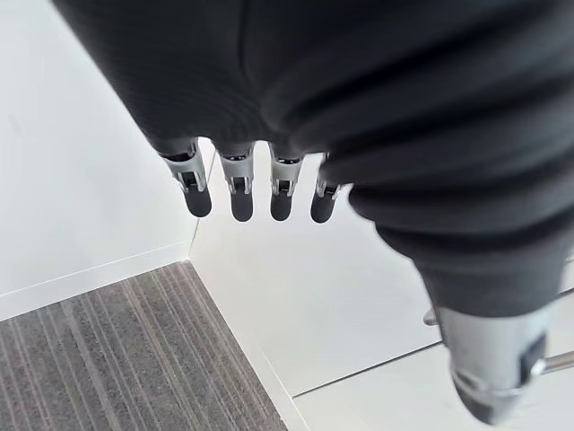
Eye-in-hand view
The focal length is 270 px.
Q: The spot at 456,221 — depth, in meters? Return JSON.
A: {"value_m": 0.058}
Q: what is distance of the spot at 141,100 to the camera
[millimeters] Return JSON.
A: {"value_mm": 66}
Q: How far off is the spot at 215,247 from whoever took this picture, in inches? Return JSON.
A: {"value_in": 22.8}
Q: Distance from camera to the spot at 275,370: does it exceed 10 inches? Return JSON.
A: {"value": true}
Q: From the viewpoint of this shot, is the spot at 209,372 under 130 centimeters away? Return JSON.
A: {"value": true}
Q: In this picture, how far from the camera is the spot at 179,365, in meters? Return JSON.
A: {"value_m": 0.582}
